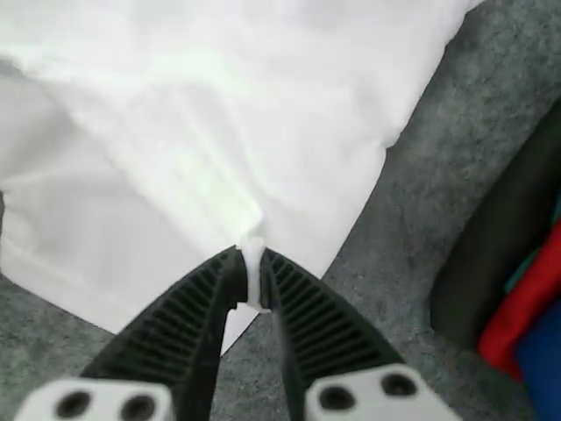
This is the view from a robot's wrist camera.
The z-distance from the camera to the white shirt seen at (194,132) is 6.6 inches.
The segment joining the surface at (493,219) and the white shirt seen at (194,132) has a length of 5.4 inches.
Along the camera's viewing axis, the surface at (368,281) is 7.6 inches out.
